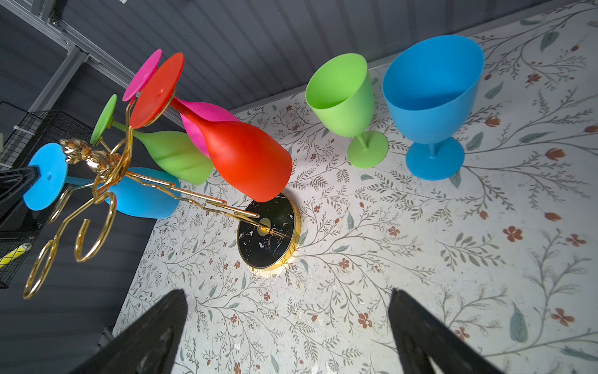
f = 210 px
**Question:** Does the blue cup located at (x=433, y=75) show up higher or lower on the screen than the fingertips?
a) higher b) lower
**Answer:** a

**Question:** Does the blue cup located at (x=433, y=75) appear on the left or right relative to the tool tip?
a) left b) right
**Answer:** b

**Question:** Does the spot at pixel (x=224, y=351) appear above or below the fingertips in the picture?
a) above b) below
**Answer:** b

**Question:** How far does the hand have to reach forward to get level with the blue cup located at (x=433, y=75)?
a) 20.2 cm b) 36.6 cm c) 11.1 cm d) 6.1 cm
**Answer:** a

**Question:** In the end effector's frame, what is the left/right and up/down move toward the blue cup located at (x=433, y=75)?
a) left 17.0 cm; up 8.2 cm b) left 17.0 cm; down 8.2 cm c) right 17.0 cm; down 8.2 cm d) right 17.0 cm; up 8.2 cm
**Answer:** d

